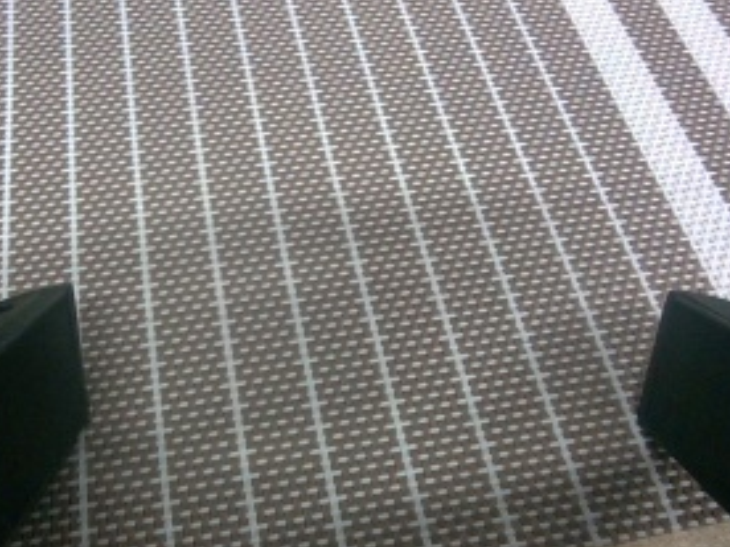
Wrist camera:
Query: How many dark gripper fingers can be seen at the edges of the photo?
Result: There are two dark gripper fingers in view.
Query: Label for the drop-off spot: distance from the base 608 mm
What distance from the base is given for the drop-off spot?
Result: The drop-off spot is given as 608 mm from the base.
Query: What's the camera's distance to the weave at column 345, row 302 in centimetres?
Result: Approximately 10.3 centimeters.
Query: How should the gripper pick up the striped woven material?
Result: Pinch it gently at an edge or a raised fold, since it lies flat and offers little to grip in the middle.
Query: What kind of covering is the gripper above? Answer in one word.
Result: Mat
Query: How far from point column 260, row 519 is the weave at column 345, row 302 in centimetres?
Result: Approximately 3.9 centimeters.
